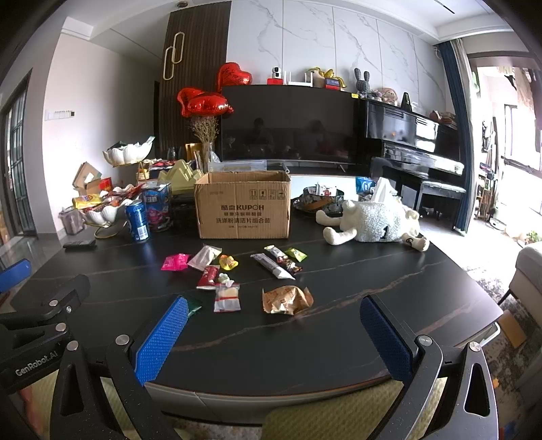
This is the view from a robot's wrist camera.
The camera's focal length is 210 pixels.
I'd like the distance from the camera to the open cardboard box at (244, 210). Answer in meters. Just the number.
0.503
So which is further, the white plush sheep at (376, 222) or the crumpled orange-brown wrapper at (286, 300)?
white plush sheep
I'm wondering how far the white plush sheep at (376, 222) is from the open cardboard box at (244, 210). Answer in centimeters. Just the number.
34.3
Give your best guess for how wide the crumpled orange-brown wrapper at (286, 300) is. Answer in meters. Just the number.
0.045
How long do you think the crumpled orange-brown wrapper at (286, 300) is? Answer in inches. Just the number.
3.1
